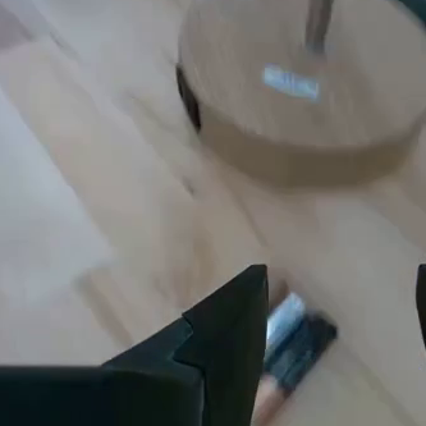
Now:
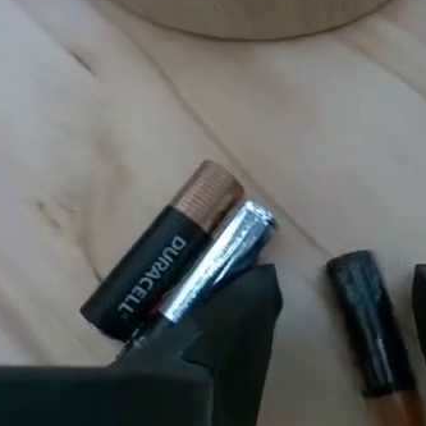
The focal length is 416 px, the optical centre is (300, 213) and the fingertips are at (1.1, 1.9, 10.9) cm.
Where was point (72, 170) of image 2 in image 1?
[177, 260]
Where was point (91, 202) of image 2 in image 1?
[188, 282]
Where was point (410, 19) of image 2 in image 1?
[405, 183]
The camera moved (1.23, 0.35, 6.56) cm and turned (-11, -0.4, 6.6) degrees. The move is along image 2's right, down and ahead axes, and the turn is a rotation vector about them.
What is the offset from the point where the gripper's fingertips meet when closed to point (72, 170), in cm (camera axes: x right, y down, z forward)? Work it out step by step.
Match in image 1: (177, 260)
Lens distortion: small
Without the rotation = (177, 260) rotated by (11, 0.4, -6.6) degrees = (183, 194)
Shift in x = 183 - 72 = 111 px
Pixels from centre = 183 - 300 = -117 px
Depth = (focal length * move right - pixels from centre * move ahead) / shift = (416 * 1.23 - (-117) * 6.56) / 111 = (511.68 - (-767.52)) / 111 = 1279.2 / 111 = 11.5 cm
Right of the camera = (x - centre x) * depth / focal length = (72 - 300) * 11.5 / 416 = -6.3 cm
Down from the camera = (y - centre y) * depth / focal length = (170 - 213) * 11.5 / 416 = -1.2 cm
Offset = (right, down, depth) - fingertips = (-6.3, -1.2, 11.5) - (1.1, 1.9, 10.9) = (-7.4, -3.1, 0.6) cm
Is that point where the fingertips would close? no
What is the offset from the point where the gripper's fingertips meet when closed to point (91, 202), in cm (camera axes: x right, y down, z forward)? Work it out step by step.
Match in image 1: (188, 282)
Lens distortion: small
Without the rotation = (188, 282) rotated by (11, 0.4, -6.6) degrees = (197, 214)
Shift in x = 197 - 91 = 106 px
Pixels from centre = 197 - 300 = -103 px
Depth = (focal length * move right - pixels from centre * move ahead) / shift = (416 * 1.23 - (-103) * 6.56) / 106 = (511.68 - (-675.68)) / 106 = 1187.36 / 106 = 11.2 cm
Right of the camera = (x - centre x) * depth / focal length = (91 - 300) * 11.2 / 416 = -5.6 cm
Down from the camera = (y - centre y) * depth / focal length = (202 - 213) * 11.2 / 416 = -0.3 cm
Offset = (right, down, depth) - fingertips = (-5.6, -0.3, 11.2) - (1.1, 1.9, 10.9) = (-6.7, -2.2, 0.3) cm
Is that point where the fingertips would close? no
